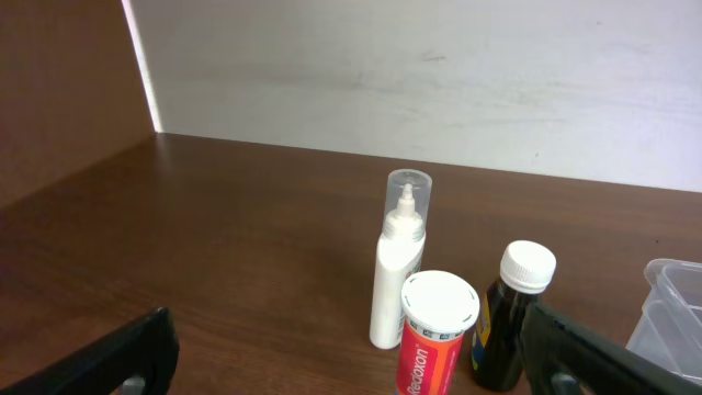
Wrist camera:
Was the camera aimed too far right to have the dark bottle @ <528, 267> centred?
=> No
Would the dark bottle @ <528, 267> have to shift right in the image to move horizontally toward the white labelled bottle @ <400, 241>?
=> No
Which way should the container @ <666, 338> slide to get closer to the centre of the photo, right or left?
=> Left
